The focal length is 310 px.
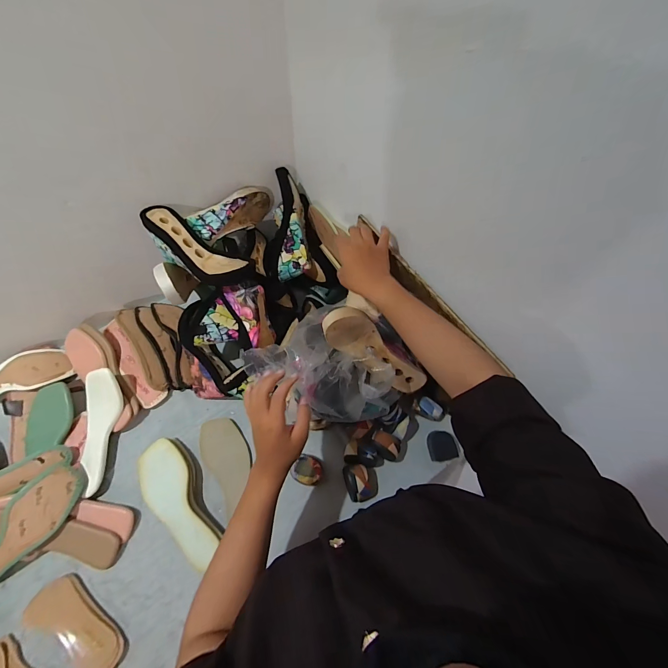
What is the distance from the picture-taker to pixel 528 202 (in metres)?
0.387

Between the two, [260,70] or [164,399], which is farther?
[164,399]

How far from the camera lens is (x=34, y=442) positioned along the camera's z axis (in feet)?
2.006

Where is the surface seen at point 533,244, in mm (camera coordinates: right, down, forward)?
(248, -111, 385)

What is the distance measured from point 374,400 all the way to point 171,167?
61.9 centimetres

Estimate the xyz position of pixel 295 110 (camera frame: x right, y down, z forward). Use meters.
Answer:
(-0.074, -0.429, 0.594)

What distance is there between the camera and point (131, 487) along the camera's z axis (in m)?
0.598

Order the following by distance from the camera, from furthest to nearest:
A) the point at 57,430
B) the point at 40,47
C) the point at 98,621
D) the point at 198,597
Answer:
1. the point at 57,430
2. the point at 98,621
3. the point at 40,47
4. the point at 198,597

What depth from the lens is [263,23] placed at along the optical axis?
498mm

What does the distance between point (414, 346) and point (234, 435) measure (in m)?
0.413

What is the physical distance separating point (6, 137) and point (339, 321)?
1.885 feet

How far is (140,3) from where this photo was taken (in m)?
0.461

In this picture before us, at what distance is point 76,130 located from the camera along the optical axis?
523mm

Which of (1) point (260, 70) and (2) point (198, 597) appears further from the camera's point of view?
(1) point (260, 70)

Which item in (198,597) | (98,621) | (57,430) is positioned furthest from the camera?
(57,430)

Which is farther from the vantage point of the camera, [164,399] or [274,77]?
[164,399]

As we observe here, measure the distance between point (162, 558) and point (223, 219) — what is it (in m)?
0.634

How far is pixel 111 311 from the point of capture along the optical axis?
73.5 cm

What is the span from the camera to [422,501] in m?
0.314

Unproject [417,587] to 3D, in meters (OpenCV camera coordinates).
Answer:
(0.063, 0.189, 0.232)

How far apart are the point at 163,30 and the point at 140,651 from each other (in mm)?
974

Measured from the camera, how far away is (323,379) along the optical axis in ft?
1.652

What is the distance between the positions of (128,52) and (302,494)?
80.6 cm
